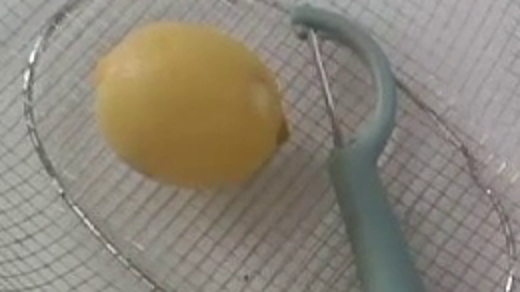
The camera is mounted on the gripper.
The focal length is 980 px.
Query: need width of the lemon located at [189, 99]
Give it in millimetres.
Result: Looks like 62 millimetres.
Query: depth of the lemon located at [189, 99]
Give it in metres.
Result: I'd say 0.327 metres.
